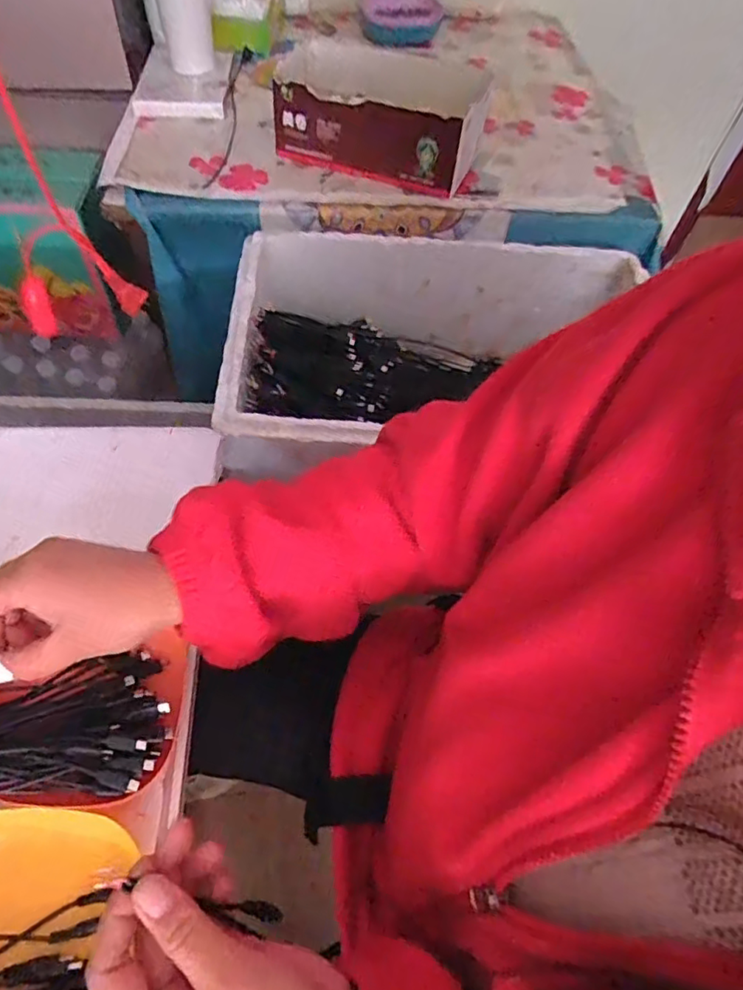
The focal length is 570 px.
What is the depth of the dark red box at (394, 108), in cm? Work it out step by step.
Edge pixels: (272, 87), (479, 139)
True size ≈ 28.1 cm
Size in pixels = sqrt((479 - 272)^2 + (139 - 87)^2) = 213 px
Distance = focal length * true size / size in pixels = 570 * 28.1 / 213 = 75.2 cm
